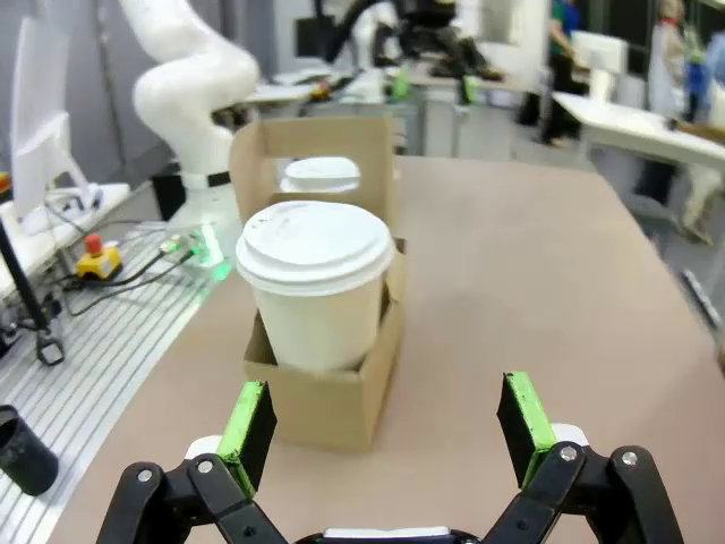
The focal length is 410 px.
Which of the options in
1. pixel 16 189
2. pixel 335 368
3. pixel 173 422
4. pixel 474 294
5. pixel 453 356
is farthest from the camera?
pixel 16 189

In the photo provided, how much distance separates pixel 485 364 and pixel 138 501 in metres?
0.334

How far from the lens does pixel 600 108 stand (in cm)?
150.5

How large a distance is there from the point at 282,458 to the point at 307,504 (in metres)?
0.046

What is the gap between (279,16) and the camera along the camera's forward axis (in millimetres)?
5467

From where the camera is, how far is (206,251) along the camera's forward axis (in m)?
0.766

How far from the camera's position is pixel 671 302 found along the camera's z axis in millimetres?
411

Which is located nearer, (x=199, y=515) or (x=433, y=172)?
(x=199, y=515)

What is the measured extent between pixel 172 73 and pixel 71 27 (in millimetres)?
3082

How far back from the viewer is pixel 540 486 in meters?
0.078

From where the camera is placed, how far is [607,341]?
1.219 ft

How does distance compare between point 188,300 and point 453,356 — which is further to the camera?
point 188,300

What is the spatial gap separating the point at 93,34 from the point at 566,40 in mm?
4317

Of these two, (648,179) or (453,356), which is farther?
(648,179)

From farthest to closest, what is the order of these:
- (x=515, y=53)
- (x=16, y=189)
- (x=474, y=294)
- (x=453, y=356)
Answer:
(x=515, y=53)
(x=16, y=189)
(x=474, y=294)
(x=453, y=356)

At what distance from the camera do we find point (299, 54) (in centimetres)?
289.2

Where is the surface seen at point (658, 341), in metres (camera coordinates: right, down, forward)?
(0.319, 0.065, 0.361)

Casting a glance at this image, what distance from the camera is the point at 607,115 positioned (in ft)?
4.535

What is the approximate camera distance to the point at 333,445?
0.975 feet

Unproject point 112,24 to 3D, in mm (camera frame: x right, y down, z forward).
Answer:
(-2184, -2241, 2602)

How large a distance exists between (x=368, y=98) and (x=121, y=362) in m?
1.839

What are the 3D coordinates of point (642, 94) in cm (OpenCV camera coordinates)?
(285.4, -190.9, 320.7)

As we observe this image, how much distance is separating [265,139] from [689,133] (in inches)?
75.61
